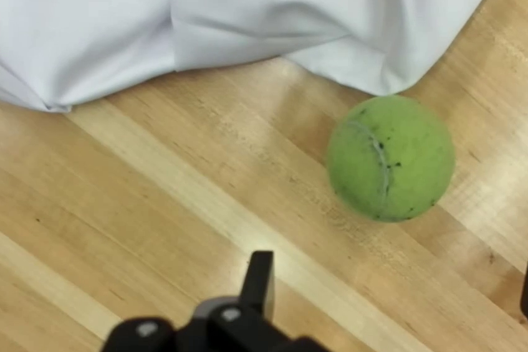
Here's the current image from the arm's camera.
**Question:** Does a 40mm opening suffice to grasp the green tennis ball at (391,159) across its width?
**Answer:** No

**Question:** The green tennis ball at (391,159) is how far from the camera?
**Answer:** ~20.2cm

